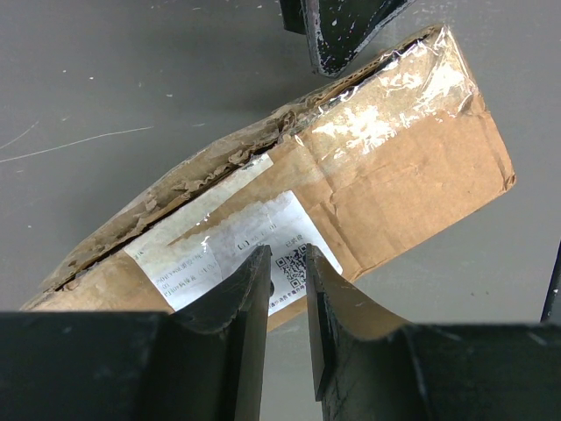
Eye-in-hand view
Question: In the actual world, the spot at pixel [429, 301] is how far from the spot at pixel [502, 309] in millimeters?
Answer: Approximately 50 millimeters.

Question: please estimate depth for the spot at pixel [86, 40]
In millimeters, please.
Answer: Looks like 196 millimeters.

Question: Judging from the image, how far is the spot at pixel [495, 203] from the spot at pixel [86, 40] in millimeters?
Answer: Roughly 265 millimeters in a straight line.

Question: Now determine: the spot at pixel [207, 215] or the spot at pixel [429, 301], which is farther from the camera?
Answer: The spot at pixel [429, 301] lies farther out.

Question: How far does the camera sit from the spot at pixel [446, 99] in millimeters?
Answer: 129 millimeters, roughly.

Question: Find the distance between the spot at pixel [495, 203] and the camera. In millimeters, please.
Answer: About 213 millimeters from the camera.

